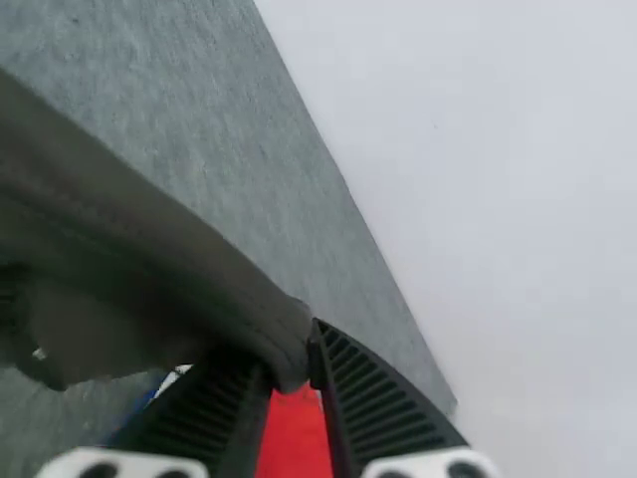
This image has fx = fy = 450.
Q: Q: distance between the spot at (319, 161) and the spot at (486, 160)? Report lengths in cm.
A: My estimate is 18.1 cm.
Q: Q: distance between the spot at (262, 207) and the spot at (474, 176)? Report lengths in cm.
A: My estimate is 23.0 cm.
Q: Q: distance between the spot at (274, 114) and the spot at (109, 410)? Report lengths in cm.
A: My estimate is 31.1 cm.
Q: How far is the spot at (474, 176) from me, looking through this camera? Report lengths in cm.
A: Approximately 48.6 cm.
Q: which of the spot at (486, 160) and the spot at (109, 410) does the camera see from farther away
A: The spot at (486, 160) sits farther back.
